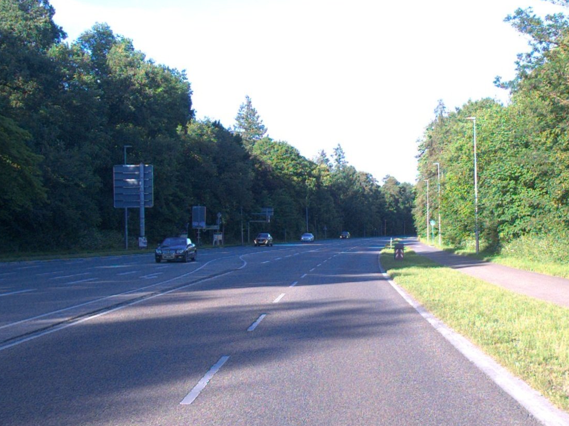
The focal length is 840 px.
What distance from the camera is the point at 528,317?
1599 cm

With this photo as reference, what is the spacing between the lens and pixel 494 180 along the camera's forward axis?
156 feet

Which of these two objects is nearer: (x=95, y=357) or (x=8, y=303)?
(x=95, y=357)

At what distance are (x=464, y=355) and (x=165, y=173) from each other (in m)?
65.7

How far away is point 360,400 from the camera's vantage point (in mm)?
8033

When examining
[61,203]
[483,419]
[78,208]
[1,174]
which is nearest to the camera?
[483,419]

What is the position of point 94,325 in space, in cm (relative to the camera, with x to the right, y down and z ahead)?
(-327, 186, 1464)

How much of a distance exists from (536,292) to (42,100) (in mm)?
53849

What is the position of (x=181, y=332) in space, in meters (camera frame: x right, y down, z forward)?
(-1.66, 1.85, 13.68)

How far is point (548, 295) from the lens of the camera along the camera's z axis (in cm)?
2172

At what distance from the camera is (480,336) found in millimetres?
12633

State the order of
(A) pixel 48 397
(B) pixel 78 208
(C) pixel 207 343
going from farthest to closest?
(B) pixel 78 208 → (C) pixel 207 343 → (A) pixel 48 397

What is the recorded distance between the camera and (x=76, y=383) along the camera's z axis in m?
9.06

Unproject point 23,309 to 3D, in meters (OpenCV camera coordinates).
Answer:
(-5.50, 1.95, 18.01)

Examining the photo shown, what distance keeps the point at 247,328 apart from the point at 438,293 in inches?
365

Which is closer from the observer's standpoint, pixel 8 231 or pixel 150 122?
pixel 8 231

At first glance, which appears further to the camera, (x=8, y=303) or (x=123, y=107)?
(x=123, y=107)

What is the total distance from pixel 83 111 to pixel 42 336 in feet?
190

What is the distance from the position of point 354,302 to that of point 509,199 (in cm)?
2796

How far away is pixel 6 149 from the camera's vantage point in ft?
158

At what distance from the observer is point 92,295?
71.5ft

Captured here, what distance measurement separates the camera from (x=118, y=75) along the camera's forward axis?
237 feet

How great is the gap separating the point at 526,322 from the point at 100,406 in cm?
896
